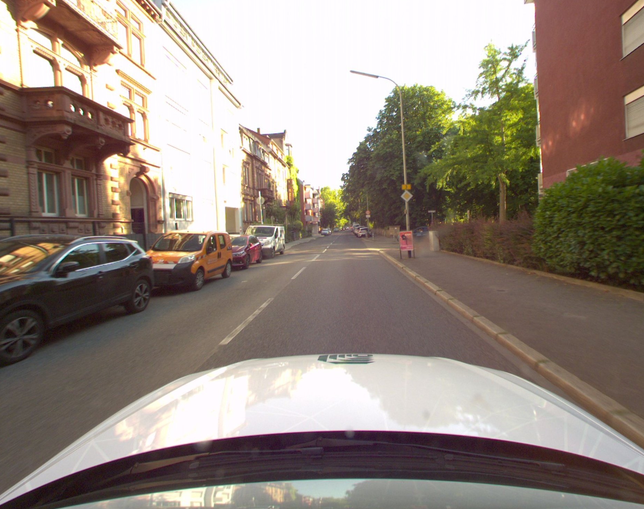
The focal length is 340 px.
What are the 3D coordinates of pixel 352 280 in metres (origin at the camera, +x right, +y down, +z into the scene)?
(0.92, 0.73, 9.92)

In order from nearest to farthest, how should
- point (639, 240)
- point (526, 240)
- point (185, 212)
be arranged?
point (639, 240), point (526, 240), point (185, 212)

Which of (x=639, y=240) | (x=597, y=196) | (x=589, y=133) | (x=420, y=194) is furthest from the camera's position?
(x=420, y=194)

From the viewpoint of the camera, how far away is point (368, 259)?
16462 millimetres

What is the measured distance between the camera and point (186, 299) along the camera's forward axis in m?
8.46

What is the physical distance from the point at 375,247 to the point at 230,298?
19.5 meters

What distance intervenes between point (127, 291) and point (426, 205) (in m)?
37.6

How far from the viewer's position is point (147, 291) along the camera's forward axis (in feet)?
25.2

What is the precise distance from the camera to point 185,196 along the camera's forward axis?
70.3 ft

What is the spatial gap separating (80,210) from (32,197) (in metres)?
2.60

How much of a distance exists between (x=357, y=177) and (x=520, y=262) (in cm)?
3381

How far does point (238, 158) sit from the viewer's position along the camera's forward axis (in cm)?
3190

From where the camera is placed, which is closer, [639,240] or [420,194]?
[639,240]

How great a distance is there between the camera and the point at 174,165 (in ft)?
66.5

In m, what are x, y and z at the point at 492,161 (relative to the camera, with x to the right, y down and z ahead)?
(11.10, -5.95, 20.80)

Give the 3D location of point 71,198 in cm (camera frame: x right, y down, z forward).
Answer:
(-896, -202, 1253)

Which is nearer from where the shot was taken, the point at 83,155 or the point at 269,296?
the point at 269,296

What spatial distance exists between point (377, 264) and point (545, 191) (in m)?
7.08

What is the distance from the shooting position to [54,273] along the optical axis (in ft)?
17.5

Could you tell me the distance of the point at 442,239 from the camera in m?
17.0

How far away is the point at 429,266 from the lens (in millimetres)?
11765

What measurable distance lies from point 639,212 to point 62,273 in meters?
9.52

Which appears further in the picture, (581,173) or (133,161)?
(133,161)
